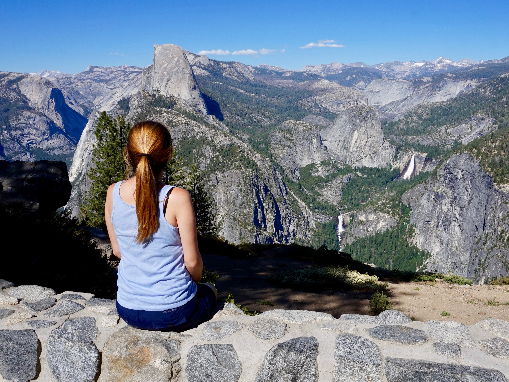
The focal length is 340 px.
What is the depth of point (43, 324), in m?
4.379
